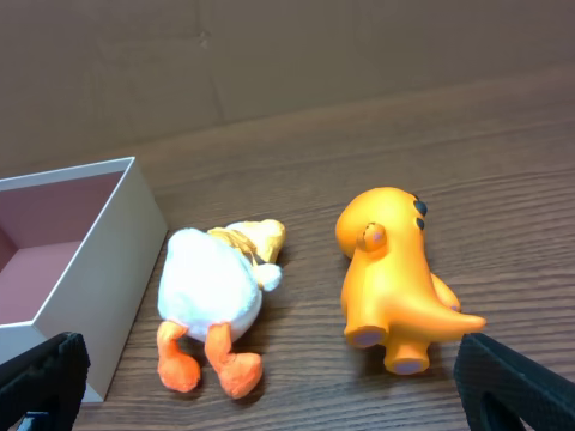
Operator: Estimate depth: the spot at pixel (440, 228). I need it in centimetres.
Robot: 34.5 cm
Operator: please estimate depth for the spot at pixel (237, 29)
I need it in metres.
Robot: 0.529 m
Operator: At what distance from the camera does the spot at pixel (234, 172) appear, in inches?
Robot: 19.1 in
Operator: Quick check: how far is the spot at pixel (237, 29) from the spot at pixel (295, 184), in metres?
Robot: 0.253 m
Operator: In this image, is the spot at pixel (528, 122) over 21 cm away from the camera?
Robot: yes
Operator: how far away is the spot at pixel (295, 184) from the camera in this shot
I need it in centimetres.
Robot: 43.8 cm
